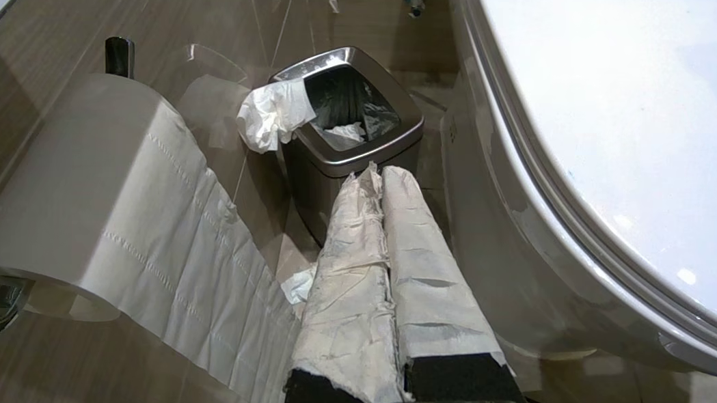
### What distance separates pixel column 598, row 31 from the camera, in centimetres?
47 cm.

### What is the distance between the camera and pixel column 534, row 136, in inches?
16 in.

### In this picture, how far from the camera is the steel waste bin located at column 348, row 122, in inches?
33 in.

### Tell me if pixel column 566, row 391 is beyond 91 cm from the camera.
No.

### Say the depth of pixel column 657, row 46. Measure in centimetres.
46 cm.

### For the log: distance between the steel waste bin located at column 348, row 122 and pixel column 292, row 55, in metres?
0.22 m.

